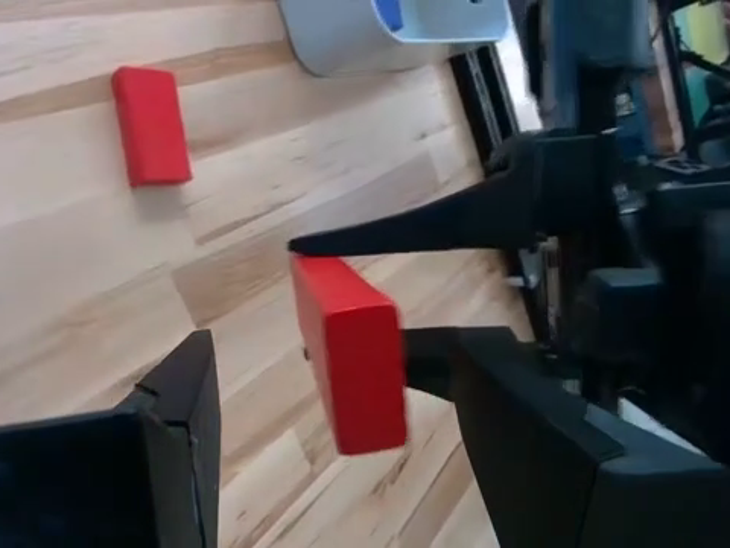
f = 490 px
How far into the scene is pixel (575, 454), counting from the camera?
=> 0.064 metres or so.
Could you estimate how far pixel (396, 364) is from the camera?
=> Depth: 0.113 metres.
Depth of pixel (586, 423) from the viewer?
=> It's 0.070 metres away.
